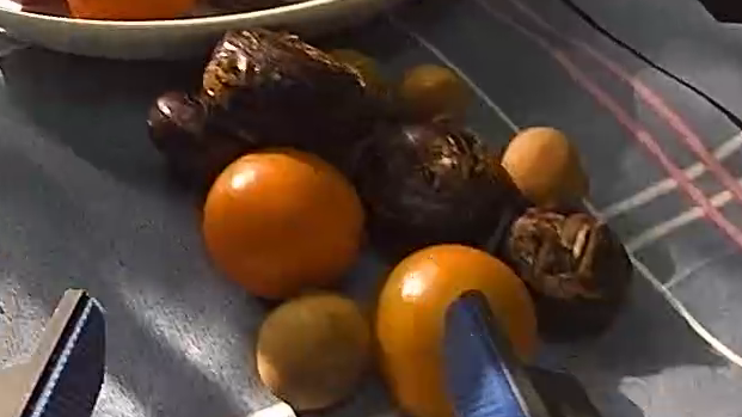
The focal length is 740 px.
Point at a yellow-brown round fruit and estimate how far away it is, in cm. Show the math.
Location: (316, 342)
Opposite edges: (256, 352), (371, 352)
Size in the image = 371 − 256 = 115 px
Physical size ≈ 2.5 cm
Distance from the camera = focal length × physical size / size in the image = 740 × 2.5 / 115 = 16.1 cm
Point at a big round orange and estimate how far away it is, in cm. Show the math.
Location: (282, 224)
Opposite edges: (202, 225), (363, 225)
Size in the image = 363 − 202 = 161 px
Physical size ≈ 3.8 cm
Distance from the camera = focal length × physical size / size in the image = 740 × 3.8 / 161 = 17.5 cm
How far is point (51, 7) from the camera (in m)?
0.262
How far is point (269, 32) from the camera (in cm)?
19.8
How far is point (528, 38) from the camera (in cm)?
26.1
